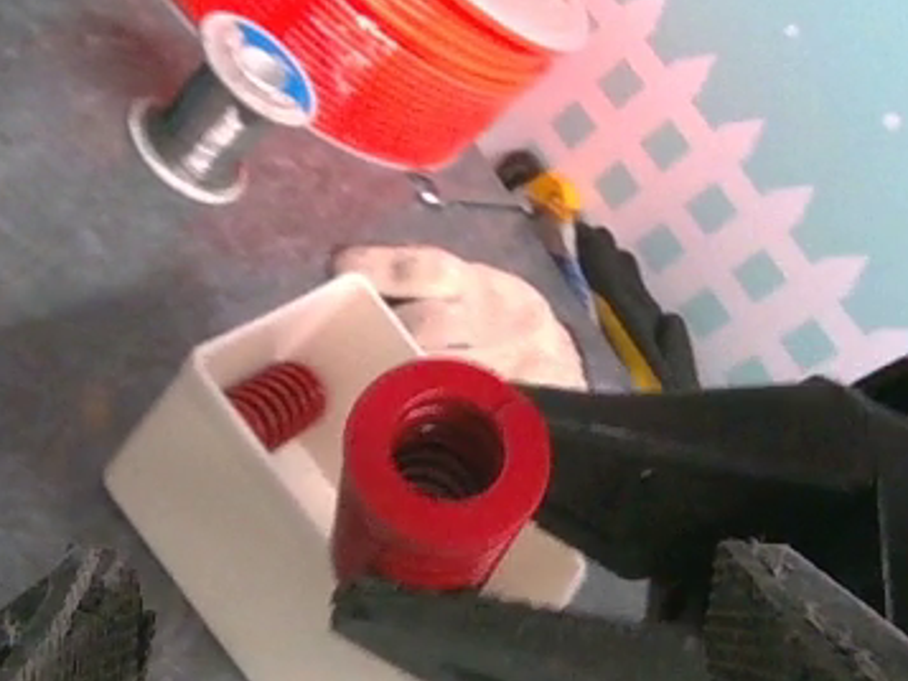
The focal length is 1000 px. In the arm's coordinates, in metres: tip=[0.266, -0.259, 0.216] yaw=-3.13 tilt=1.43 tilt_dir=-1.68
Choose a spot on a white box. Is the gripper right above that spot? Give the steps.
White box: pixel (270, 565)
Going straight down, the gripper lands: below the image
Offset right in the image ~ 0.066 m
Offset up in the image ~ 0.141 m
Image right, in the arm's axes = (cos(yaw), sin(yaw)) = (cos(-3.13), sin(-3.13)) = (-1.000, -0.012)
Image up, in the arm's axes = (-sin(yaw), cos(yaw)) = (0.012, -1.000)
Move = offset right * image right + offset up * image up = 0.066 * (-1.000, -0.012) + 0.141 * (0.012, -1.000) = (-0.064, -0.142) m
Target = tip + move = (0.266, -0.259) + (-0.064, -0.142) = (0.202, -0.401) m
Distance to move = sqrt((-0.064)**2 + (-0.142)**2) = 0.156 m
Lined up (within 0.02 m)? 0.156 >= 0.02, so no
